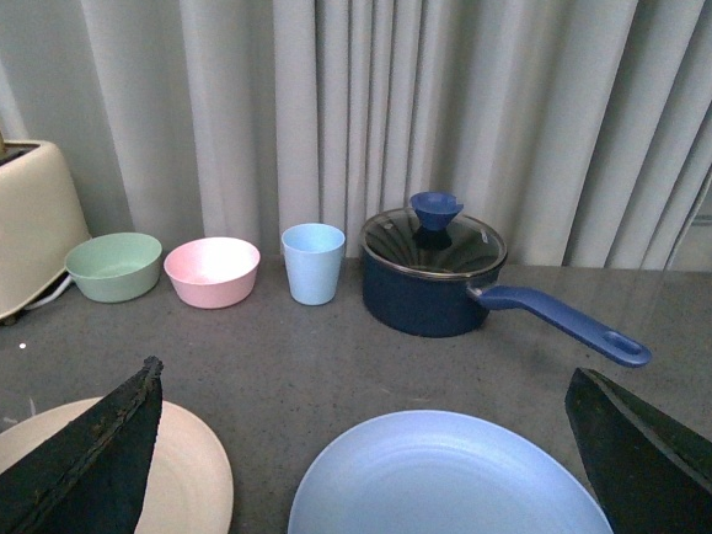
Prompt: If I push the cream-beige plate at pixel column 187, row 511 from its right side, will it move toward the centre or away from the centre of the photo?
Response: away from the centre

Prompt: Pulling the long handle to centre it in the picture: is the leading edge its left or right side?
Response: left

Prompt: Would nudging the long handle a little to the right in the camera's view make the gap between the long handle and the gripper smaller or larger?
Response: larger

